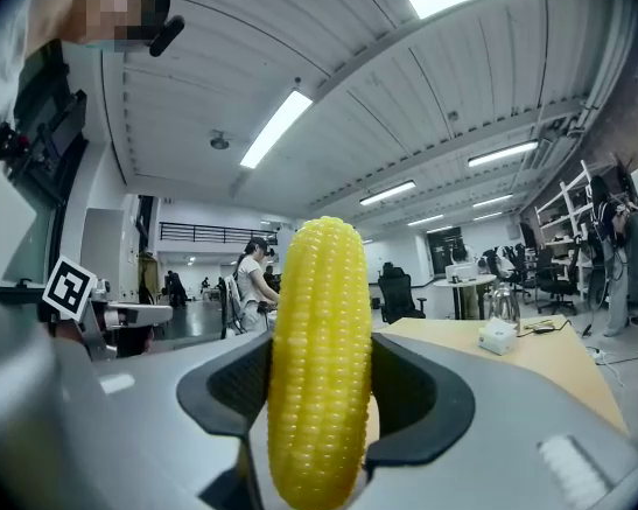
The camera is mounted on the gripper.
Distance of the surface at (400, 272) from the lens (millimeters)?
Looks like 2634 mm.

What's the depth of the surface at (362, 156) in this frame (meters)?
I'd estimate 2.520 m.

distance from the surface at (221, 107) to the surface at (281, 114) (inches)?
Roughly 30.5 in in a straight line.

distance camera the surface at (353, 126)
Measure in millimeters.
1877 mm from the camera.

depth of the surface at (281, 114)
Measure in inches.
I'd estimate 49.1 in.

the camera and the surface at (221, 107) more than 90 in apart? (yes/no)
No.

